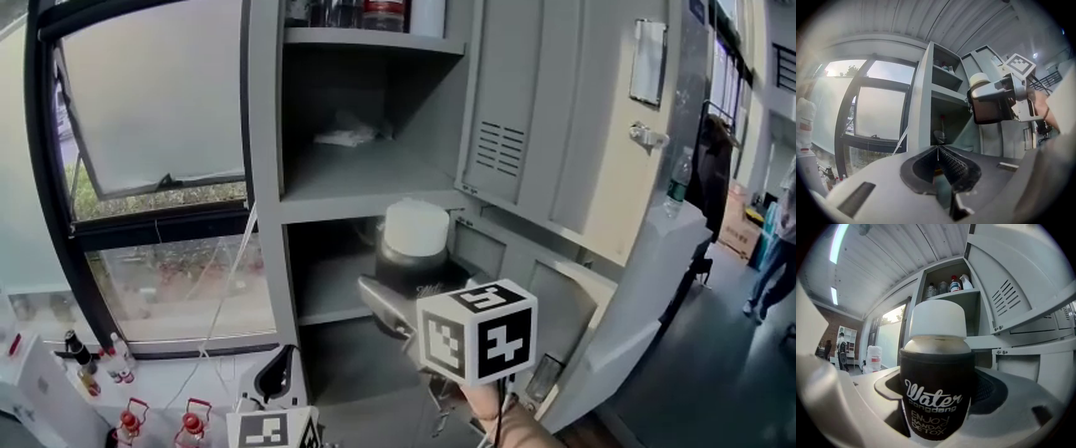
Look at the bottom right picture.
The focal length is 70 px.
the cup near (938,377) z-depth: 6.3 centimeters
camera depth of the surface at (893,287): 126.8 centimeters
camera-to-surface at (909,356) distance: 7.3 centimeters
the surface at (955,294) compared to the surface at (891,304), nearer: The surface at (955,294)
the surface at (942,282) z-depth: 35.5 centimeters
viewer distance to the surface at (931,350): 7.7 centimeters
measured depth of the surface at (899,304): 168.1 centimeters
